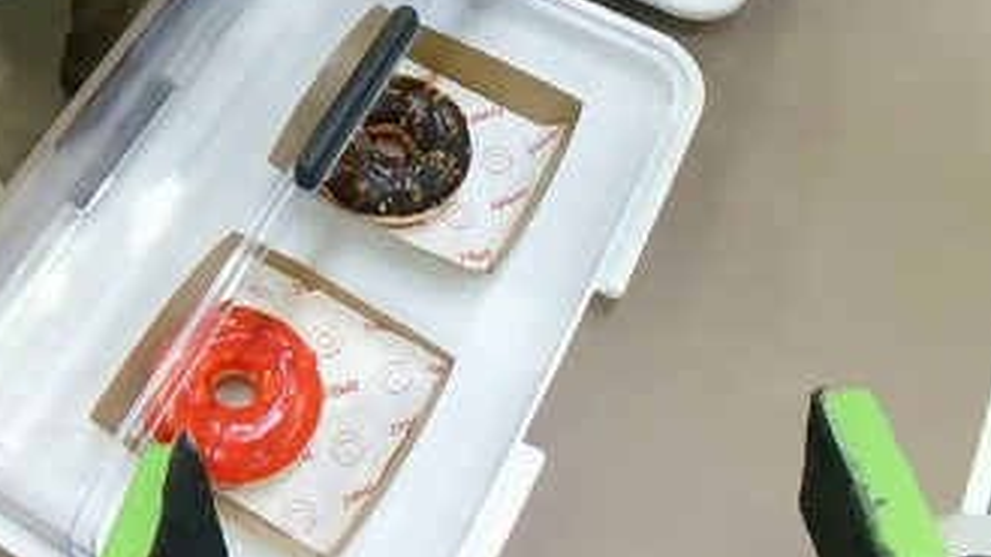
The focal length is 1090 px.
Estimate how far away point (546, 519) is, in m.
0.56
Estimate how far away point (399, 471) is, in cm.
55.8
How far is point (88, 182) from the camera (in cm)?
63.3
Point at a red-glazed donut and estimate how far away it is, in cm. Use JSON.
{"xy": [248, 444], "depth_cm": 54.0}
